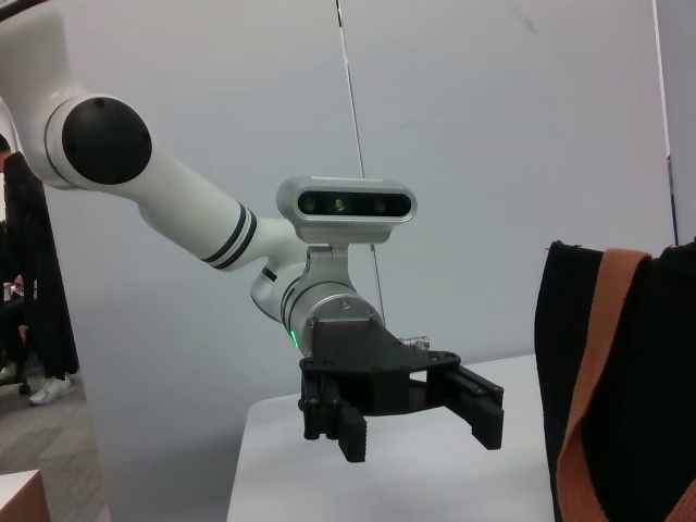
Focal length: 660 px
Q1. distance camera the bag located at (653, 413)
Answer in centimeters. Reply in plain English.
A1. The depth of the bag located at (653, 413) is 28.6 centimeters.

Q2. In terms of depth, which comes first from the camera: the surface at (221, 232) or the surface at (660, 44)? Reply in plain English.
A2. Comparing the surface at (221, 232) and the surface at (660, 44), the smaller distance from the camera belongs to the surface at (221, 232).

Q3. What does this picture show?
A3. It shows a robot arm with a gripper and a mounted camera above a table, beside a black fabric item with a strap.

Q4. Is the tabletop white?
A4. Yes, it's white.

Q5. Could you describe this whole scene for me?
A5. A white robot arm with a black two-fingered gripper and a silver camera unit reaches over a white table in front of pale grey panels. On the right is a black fabric item with a brownish-orange strap. At the left edge, part of a person in dark clothes can be seen beyond the panels.

